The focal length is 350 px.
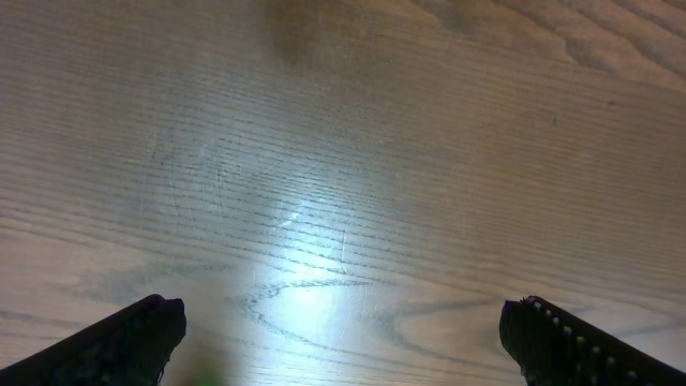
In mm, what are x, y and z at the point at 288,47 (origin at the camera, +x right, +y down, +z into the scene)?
(-32, -82, 196)

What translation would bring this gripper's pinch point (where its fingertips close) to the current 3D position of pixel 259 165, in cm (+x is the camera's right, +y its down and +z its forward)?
(-5.4, -5.1, 12.7)

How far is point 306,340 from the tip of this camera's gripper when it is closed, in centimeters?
21.2

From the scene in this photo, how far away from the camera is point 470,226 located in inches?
10.04

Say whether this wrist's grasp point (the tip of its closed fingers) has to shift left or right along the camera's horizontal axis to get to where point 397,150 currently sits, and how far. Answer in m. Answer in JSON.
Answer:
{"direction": "right", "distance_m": 0.035}

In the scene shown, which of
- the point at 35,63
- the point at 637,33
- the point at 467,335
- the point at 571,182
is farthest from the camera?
the point at 467,335

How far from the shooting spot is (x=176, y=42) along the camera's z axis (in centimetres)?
19.0

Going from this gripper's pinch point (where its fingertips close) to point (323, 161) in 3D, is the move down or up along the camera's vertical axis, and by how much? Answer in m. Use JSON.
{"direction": "up", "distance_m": 0.054}

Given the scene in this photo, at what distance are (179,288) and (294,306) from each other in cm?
8.5

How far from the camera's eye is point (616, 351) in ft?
0.21

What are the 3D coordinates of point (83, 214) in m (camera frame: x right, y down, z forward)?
(-0.171, 0.014, 0.225)

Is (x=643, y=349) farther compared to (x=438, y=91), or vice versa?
(x=643, y=349)

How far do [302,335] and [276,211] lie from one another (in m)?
0.11

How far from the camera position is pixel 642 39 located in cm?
21.2

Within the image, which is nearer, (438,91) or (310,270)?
(438,91)

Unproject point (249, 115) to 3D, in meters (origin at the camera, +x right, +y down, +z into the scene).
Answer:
(-0.058, -0.047, 0.209)

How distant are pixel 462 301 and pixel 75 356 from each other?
0.889 feet

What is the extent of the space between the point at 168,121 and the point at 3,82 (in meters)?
0.09

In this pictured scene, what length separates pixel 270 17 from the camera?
0.19 m

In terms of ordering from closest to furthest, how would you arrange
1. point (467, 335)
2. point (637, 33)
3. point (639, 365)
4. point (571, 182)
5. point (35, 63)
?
point (639, 365) < point (35, 63) < point (637, 33) < point (571, 182) < point (467, 335)

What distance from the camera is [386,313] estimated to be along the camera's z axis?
281 millimetres

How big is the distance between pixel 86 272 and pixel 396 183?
0.738 feet

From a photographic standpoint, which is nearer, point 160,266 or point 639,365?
point 639,365

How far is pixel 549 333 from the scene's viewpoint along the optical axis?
8.0 centimetres

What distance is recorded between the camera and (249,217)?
0.24 meters

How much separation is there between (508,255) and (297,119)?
0.624 feet

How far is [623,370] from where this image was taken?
0.06 metres
